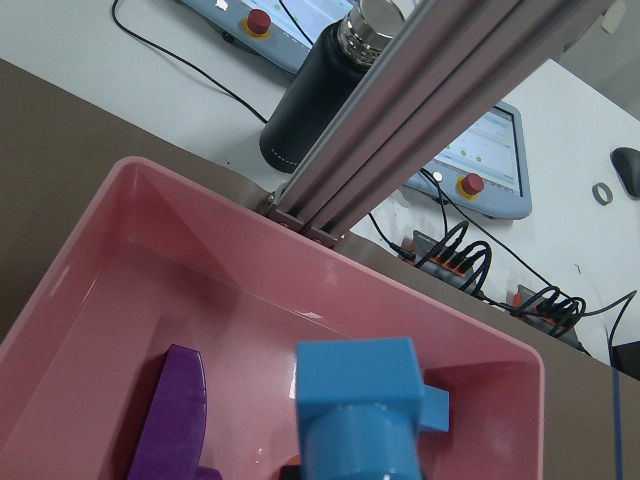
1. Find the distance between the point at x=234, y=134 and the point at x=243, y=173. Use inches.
about 2.1 inches
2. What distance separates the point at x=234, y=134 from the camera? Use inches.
about 22.2 inches
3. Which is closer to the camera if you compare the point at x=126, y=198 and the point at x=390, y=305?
the point at x=126, y=198
